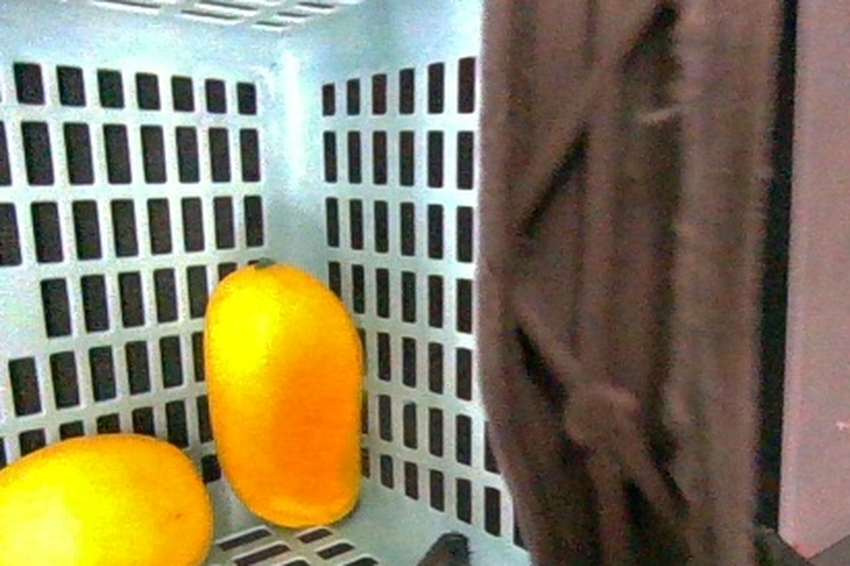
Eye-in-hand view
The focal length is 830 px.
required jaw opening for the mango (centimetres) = 6.0
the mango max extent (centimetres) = 10.9
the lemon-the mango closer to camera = lemon
